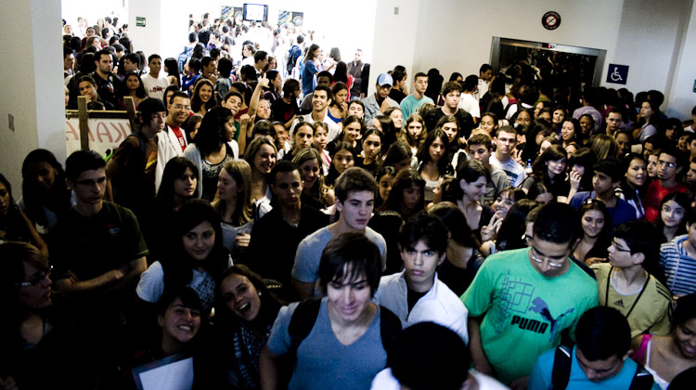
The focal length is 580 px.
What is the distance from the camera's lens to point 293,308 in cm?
238

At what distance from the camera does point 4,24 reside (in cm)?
551

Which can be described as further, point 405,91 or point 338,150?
point 405,91

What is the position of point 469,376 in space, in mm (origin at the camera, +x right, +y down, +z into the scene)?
(365, 547, 1739)

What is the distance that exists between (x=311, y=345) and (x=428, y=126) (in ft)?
19.8

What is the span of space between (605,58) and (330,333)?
12.3 metres

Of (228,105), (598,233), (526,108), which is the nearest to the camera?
(598,233)

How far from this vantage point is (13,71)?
5.40 meters

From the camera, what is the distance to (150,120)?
4.89m

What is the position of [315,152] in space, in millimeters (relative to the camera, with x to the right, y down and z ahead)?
(-275, -353, 4816)

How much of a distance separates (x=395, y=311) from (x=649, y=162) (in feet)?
14.5

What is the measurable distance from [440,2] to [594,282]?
10.9 meters

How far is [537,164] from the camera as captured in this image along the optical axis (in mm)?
5652

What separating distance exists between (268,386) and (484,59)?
1168 cm

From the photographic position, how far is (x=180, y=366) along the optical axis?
2.62 metres

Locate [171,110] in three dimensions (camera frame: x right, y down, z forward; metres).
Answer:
(-1.66, -0.79, 5.43)

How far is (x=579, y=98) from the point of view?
12.9 m

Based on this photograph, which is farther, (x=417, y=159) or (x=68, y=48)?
(x=68, y=48)

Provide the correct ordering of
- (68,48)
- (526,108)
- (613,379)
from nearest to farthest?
(613,379) < (526,108) < (68,48)

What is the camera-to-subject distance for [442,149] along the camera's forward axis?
5574 mm

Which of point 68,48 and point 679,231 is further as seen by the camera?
point 68,48

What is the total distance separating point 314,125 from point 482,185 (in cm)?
226

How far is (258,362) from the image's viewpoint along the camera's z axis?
278 cm
